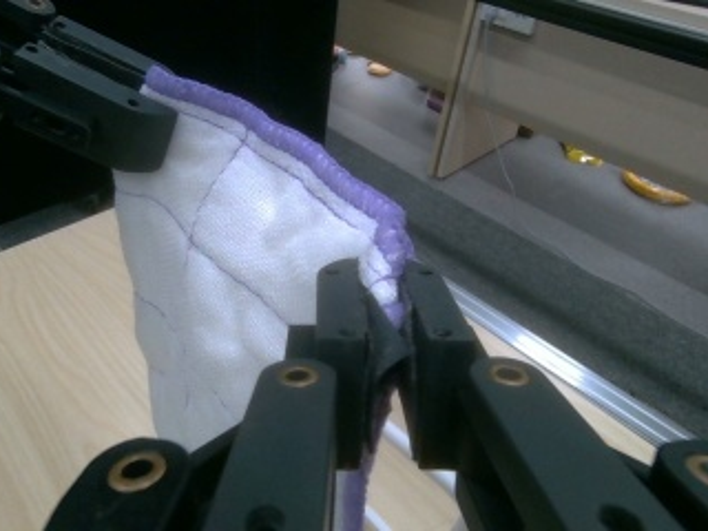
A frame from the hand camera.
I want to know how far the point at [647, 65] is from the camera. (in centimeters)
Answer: About 123.7 cm.
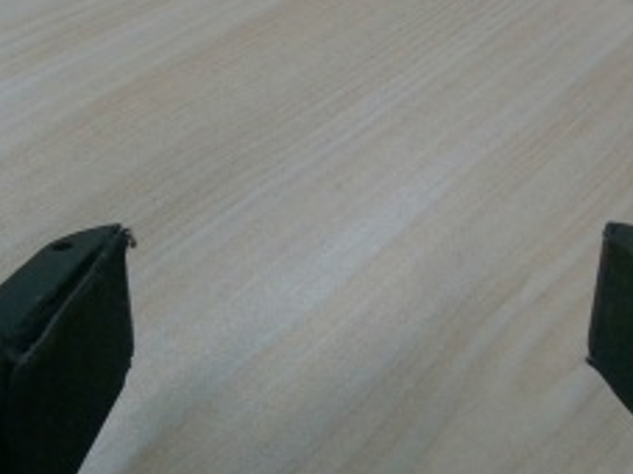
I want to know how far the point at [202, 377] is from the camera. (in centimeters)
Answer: About 12.2 cm.
